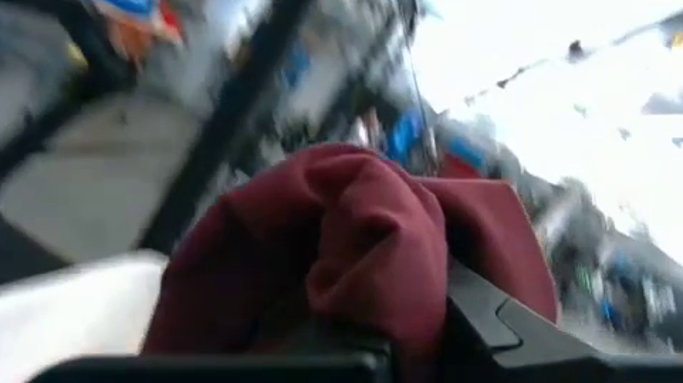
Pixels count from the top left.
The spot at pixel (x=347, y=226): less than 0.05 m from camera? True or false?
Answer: false
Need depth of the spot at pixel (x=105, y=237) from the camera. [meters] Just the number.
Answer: 2.453
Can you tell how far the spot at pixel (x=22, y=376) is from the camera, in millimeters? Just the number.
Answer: 445
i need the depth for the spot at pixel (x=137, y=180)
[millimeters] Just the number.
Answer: 3111
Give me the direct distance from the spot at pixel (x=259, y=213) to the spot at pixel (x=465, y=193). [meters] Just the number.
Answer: 0.044
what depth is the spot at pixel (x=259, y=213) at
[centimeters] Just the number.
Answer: 9.1
